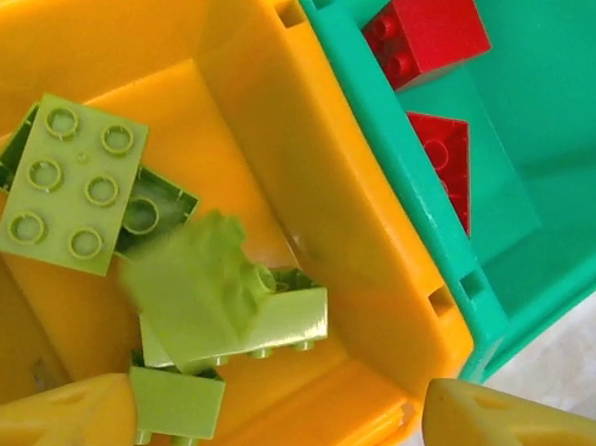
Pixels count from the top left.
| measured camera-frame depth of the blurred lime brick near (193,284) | 15.4 cm. |
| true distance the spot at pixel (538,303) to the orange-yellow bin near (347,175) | 10.7 cm. |
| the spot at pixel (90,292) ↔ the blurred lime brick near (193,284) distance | 4.8 cm. |
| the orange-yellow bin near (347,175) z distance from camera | 13.0 cm. |
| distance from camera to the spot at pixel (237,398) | 18.8 cm. |
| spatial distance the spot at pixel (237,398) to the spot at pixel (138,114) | 11.9 cm. |
